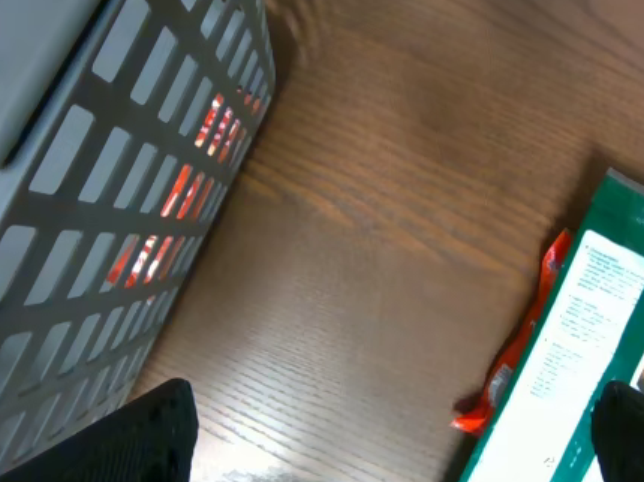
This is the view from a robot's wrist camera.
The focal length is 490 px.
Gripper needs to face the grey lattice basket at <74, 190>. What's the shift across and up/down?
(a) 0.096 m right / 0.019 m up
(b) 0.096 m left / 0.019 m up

(b) 0.096 m left / 0.019 m up

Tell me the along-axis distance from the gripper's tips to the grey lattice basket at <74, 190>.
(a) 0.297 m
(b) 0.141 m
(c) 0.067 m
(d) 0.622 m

(c) 0.067 m

